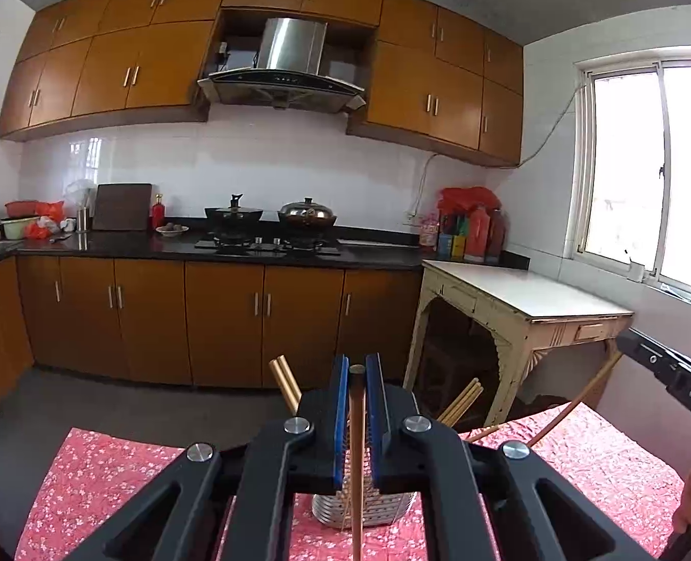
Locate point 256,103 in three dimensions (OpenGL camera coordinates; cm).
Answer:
(-54.9, 107.1, -163.8)

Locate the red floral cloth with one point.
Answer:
(104, 489)

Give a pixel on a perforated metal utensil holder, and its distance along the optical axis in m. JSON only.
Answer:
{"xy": [370, 509], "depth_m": 0.358}

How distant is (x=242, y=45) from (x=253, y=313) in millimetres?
1706

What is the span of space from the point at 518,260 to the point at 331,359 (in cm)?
134.5

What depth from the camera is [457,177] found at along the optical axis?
2153mm

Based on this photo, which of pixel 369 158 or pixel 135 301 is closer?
pixel 135 301

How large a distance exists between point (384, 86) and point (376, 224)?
3.015 feet

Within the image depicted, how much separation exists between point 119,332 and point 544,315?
1.845 metres

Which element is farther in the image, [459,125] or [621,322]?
[459,125]

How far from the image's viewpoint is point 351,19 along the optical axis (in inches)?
52.45

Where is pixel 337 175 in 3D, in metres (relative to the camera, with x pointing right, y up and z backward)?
(-0.056, 0.673, -1.949)

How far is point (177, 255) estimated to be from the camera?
51.18 inches

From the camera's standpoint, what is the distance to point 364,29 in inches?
55.95

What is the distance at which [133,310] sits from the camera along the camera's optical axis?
129.2 centimetres

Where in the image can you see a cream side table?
(528, 300)

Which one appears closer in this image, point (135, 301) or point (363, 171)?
point (135, 301)

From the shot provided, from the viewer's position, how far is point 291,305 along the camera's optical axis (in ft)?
4.904

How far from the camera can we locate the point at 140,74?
3.754 ft

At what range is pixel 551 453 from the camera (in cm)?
49.1
